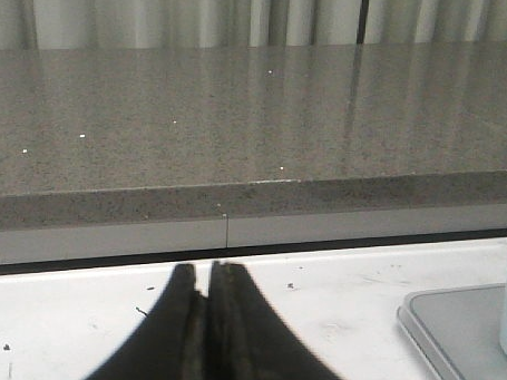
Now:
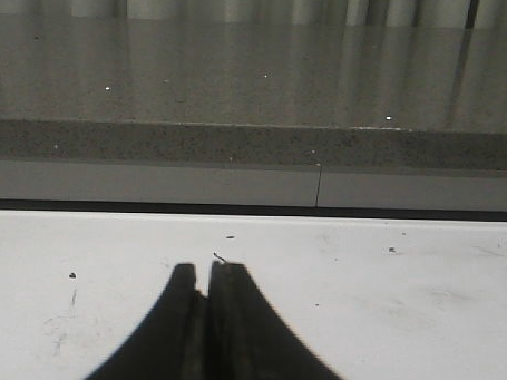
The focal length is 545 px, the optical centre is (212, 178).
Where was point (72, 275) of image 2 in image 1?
[7, 347]
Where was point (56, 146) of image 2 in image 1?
out of view
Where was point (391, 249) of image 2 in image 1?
[290, 284]
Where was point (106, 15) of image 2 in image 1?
[16, 46]
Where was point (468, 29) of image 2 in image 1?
[359, 45]
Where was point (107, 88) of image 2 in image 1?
[24, 151]
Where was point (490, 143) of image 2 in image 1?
[366, 185]
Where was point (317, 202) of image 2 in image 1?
[226, 243]
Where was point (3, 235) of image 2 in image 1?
out of view
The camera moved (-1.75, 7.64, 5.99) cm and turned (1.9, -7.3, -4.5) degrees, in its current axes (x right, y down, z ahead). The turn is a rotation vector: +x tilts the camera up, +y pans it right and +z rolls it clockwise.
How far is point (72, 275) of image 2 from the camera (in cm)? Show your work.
Match in image 1: (7, 347)
Lens distortion: small
Without the rotation = (7, 347) rotated by (-1.9, 7.3, 4.5) degrees = (69, 346)
Disparity in y = 346 - 275 = 71 px
Pixels from centre = 346 - 178 = 168 px
Depth = (focal length * move down - pixels from centre * move ahead) / disparity = (545 * 7.64 - 168 * 5.99) / 71 = (4163.8 - 1006.32) / 71 = 3157.48 / 71 = 44.5 cm
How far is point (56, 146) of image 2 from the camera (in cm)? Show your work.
Match in image 1: out of view, so can't triangulate
Depth by eye: about 52.4 cm
